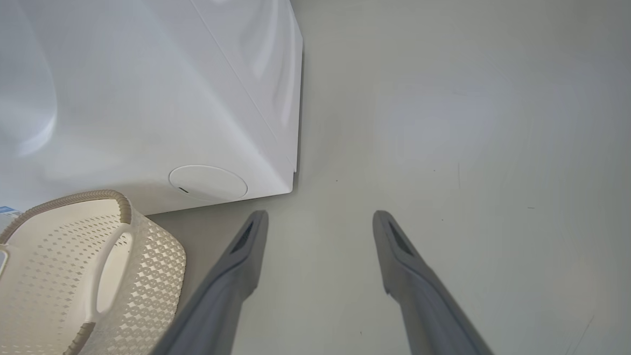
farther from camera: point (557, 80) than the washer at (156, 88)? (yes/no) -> Yes.
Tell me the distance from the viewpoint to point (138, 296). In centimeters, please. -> Approximately 29.9 cm.
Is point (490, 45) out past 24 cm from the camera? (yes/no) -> Yes.
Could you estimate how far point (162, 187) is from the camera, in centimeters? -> Approximately 37.4 cm.
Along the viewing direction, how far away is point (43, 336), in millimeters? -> Approximately 382 mm.
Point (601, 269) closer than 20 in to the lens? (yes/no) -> Yes.
